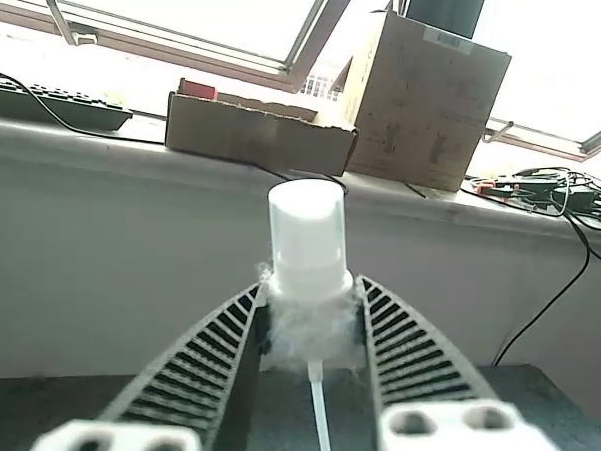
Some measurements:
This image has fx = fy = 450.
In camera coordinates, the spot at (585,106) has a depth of 113.6 cm.
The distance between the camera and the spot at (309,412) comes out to 54.4 cm.
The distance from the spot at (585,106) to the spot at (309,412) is 106.0 cm.
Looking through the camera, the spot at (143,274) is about 49.2 cm away.
